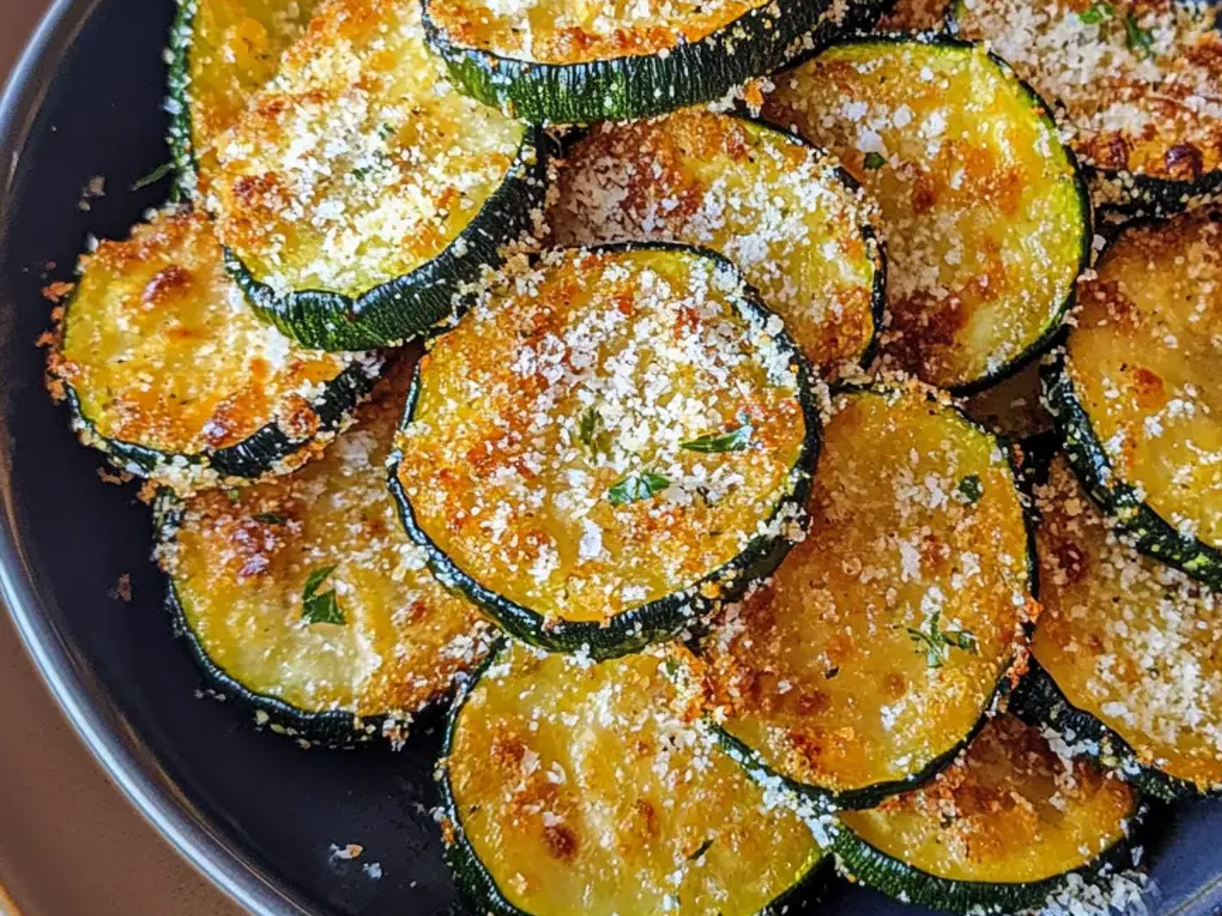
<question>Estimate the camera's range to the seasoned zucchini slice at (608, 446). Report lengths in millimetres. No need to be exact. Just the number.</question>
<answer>243</answer>
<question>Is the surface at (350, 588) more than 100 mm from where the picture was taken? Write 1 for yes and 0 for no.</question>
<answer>1</answer>
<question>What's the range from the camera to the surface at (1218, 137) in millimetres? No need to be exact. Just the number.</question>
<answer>261</answer>
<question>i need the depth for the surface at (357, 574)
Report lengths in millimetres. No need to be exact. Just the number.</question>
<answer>261</answer>
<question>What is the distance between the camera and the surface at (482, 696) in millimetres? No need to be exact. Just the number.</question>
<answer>254</answer>
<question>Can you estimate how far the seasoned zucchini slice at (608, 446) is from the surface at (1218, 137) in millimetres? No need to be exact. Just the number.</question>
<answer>90</answer>
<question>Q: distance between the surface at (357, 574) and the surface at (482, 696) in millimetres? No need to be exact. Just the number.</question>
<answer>24</answer>
